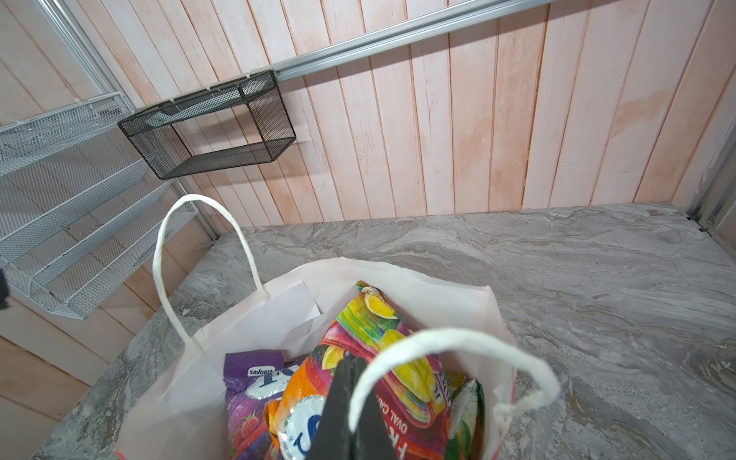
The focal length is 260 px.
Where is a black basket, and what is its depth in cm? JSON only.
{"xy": [162, 114], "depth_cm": 52.7}
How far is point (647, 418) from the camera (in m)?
0.286
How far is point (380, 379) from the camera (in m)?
0.175
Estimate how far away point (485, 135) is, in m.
0.510
